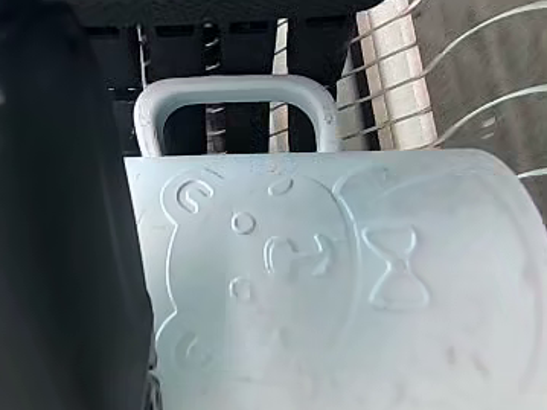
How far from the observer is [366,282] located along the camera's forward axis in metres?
0.09

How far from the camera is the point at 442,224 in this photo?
95 mm

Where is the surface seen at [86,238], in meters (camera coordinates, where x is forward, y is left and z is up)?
(0.049, 0.021, -0.004)

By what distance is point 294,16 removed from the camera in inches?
3.28

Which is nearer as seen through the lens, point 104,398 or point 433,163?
point 104,398

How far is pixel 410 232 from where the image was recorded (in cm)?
9.4

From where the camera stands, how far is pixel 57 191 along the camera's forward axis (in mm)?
45

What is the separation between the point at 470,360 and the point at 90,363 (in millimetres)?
68

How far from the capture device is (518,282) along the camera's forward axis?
92mm

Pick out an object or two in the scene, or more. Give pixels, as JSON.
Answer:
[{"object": "handle", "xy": [235, 95]}]

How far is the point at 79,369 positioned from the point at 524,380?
7.7cm

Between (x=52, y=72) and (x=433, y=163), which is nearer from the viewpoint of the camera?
(x=52, y=72)

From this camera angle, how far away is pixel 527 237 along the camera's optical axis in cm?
9.4

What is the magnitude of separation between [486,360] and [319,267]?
0.03m

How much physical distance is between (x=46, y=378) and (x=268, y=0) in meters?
0.06

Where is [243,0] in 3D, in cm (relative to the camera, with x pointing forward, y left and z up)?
(7.4, 0.5, 3.4)

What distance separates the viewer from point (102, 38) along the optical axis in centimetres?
9.0
